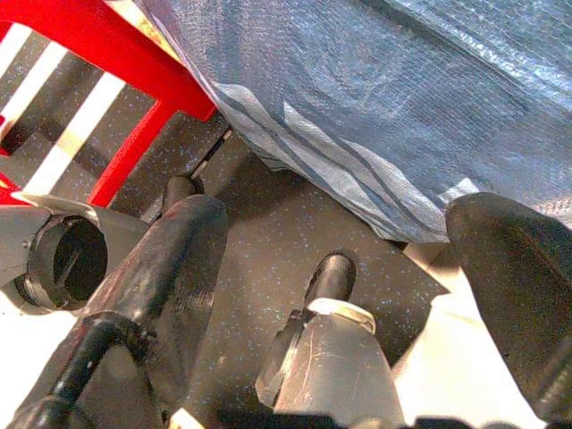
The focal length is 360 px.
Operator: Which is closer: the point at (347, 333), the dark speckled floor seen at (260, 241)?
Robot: The point at (347, 333) is nearer the lens.
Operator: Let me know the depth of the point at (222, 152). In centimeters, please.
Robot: It's about 66.9 cm away.
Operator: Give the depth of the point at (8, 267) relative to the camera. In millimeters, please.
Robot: It's roughly 271 mm from the lens.
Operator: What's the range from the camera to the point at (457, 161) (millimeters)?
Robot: It's about 204 mm away.
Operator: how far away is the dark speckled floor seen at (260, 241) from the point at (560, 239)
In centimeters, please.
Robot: Just about 60.2 cm.
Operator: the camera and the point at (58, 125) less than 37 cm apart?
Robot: no
